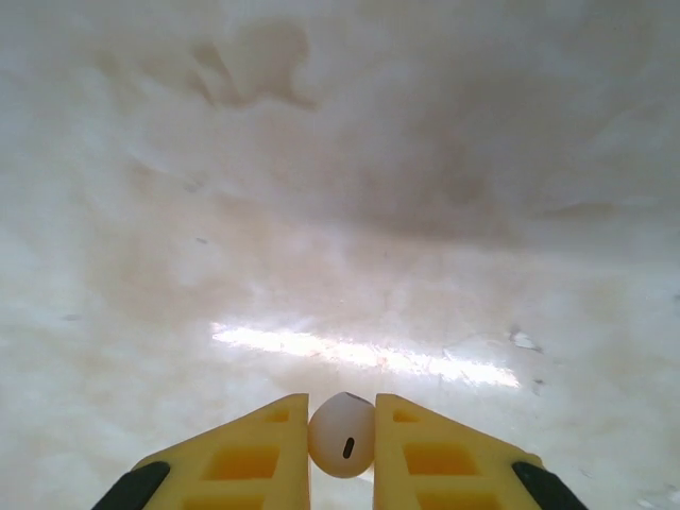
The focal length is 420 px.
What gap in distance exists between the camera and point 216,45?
5.31 inches

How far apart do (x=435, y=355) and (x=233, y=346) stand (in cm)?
7.7

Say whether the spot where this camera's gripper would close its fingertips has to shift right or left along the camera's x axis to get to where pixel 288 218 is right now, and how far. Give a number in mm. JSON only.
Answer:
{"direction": "left", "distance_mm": 19}

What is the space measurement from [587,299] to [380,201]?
0.07 m

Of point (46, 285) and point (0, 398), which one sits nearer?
point (46, 285)

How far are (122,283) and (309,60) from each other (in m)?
0.11

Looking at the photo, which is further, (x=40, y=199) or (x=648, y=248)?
(x=40, y=199)

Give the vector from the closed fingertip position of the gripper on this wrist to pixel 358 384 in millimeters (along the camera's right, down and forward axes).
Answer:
(6, 12, 66)

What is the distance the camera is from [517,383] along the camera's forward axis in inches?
5.83

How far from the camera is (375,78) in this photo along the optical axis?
129mm

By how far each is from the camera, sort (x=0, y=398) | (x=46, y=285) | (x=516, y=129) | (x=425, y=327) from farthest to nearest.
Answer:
(x=0, y=398) → (x=46, y=285) → (x=425, y=327) → (x=516, y=129)

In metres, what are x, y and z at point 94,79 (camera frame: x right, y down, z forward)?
(-0.086, -0.063, 0.145)

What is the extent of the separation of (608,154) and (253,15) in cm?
11.7

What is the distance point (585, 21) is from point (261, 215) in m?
0.11

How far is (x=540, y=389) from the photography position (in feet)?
0.48

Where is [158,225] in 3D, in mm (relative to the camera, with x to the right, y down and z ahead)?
(-68, -13, 156)

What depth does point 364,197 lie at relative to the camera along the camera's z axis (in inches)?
5.51

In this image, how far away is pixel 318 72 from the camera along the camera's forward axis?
0.13 m

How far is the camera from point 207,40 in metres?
0.14

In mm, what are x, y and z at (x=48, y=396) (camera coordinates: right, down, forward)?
(-133, 63, 188)

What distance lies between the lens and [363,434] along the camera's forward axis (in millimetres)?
88

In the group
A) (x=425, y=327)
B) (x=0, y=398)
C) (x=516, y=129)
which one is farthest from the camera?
(x=0, y=398)

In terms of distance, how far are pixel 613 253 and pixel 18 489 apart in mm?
285

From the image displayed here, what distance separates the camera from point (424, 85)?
5.03 inches

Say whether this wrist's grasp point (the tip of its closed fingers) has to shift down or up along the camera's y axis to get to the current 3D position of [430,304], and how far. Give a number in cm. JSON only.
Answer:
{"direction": "up", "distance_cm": 2.0}

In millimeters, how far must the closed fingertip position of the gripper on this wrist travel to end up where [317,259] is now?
66

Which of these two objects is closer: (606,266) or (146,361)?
(606,266)
